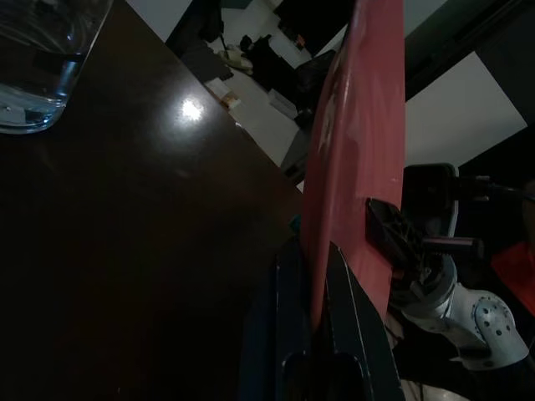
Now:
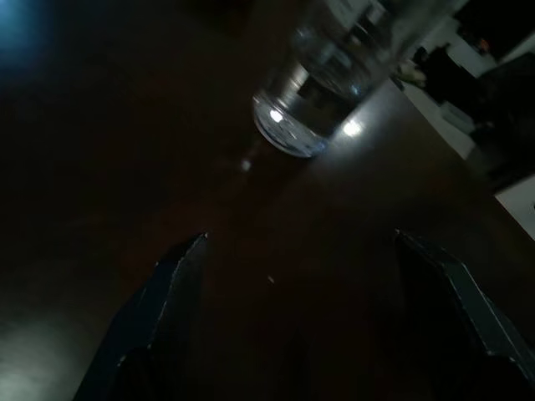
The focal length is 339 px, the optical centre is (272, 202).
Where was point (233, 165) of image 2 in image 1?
out of view
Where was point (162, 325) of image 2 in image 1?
on the gripper
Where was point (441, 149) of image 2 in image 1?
[229, 129]
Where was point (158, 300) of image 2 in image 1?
on the gripper
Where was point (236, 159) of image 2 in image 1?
out of view
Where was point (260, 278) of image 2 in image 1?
out of view
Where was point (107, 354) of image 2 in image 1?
on the gripper
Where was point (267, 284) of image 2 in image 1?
out of view
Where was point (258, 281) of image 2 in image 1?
out of view
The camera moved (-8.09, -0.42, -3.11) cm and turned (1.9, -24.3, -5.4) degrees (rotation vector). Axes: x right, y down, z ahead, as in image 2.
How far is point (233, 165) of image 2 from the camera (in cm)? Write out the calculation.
Same point in image 1: out of view, so can't triangulate
Depth by eye: about 22.0 cm
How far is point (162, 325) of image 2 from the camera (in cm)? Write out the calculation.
Same point in image 1: it moves with the camera, so can't triangulate
Depth by eye: about 6.9 cm
